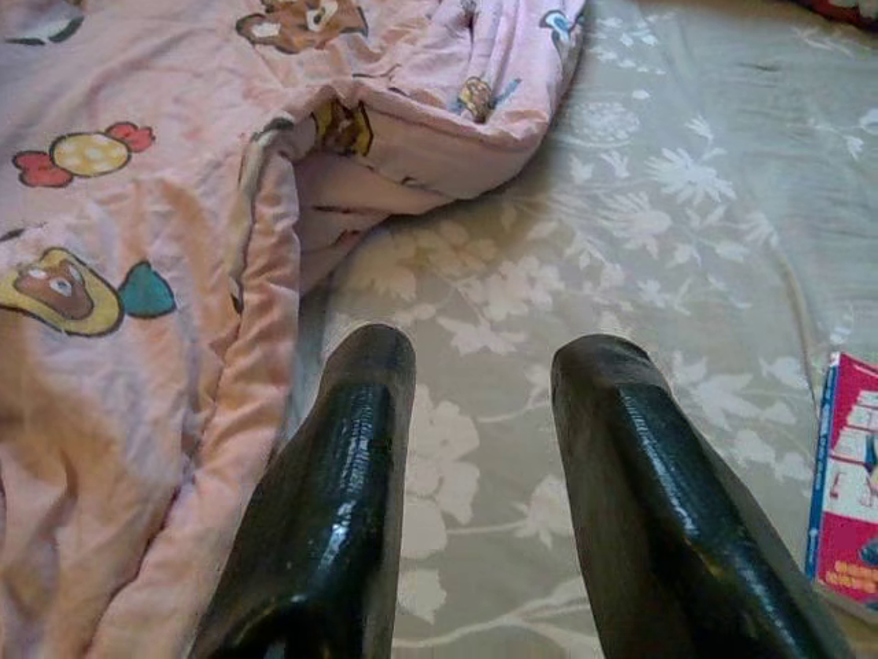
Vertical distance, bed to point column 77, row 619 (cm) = 2.7
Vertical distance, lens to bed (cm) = 31.9
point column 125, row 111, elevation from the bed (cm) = 2.9
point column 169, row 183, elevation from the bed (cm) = 7.6
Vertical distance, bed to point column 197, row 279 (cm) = 5.6
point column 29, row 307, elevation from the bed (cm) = 7.3
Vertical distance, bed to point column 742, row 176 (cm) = 0.0
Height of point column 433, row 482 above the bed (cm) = 0.0
